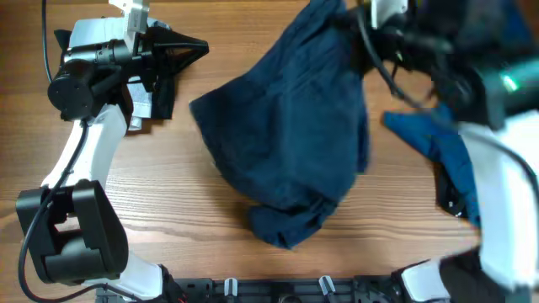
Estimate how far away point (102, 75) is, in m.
0.549
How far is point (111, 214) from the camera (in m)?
0.466
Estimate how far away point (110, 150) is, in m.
0.549
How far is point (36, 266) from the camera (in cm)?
44.7
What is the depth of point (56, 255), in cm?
45.0
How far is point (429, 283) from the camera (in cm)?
59.6
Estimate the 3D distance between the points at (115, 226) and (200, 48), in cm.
28.6
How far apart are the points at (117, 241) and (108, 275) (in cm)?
4.5
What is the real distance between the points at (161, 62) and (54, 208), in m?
0.248
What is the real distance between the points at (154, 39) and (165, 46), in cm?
1.9
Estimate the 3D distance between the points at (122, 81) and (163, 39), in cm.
10.8
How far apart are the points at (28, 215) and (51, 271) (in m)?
0.074
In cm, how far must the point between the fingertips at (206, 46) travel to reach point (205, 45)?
0.5
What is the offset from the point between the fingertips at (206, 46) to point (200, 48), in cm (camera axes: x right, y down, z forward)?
-0.8, 0.4, -0.5
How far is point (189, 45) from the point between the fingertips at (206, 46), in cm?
2.8
